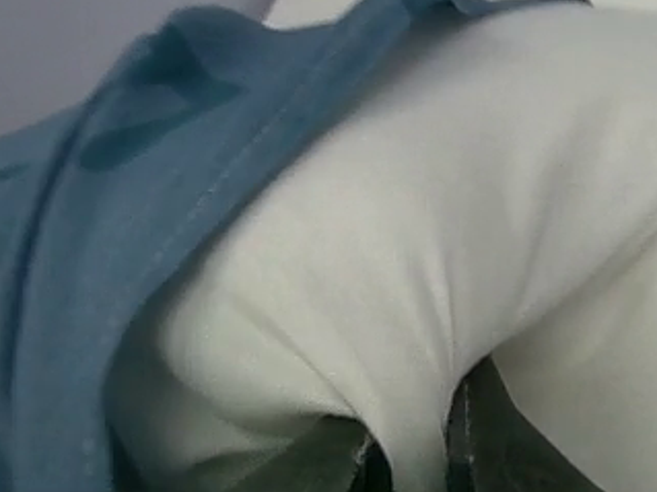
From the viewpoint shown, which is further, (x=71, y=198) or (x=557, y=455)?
(x=71, y=198)

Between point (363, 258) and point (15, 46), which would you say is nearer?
point (363, 258)

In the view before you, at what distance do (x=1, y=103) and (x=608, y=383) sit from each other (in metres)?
0.582

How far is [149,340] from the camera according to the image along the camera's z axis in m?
0.141

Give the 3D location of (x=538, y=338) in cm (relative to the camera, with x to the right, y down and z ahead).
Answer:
(4.2, 1.9, 16.3)

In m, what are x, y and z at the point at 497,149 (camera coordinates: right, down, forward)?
(0.033, -0.019, 0.157)

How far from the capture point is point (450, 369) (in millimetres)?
117

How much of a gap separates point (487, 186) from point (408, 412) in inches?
2.20

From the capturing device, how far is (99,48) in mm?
683

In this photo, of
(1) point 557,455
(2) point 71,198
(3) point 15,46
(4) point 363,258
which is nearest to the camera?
(1) point 557,455

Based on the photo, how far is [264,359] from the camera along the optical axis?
5.00 inches

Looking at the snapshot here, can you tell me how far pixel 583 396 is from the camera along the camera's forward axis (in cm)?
16.2

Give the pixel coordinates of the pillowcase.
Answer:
[29, 291]

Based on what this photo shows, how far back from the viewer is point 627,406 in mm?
162

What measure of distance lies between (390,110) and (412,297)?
49 millimetres

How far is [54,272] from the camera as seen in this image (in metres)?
0.159

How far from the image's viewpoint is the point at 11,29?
64.5 cm
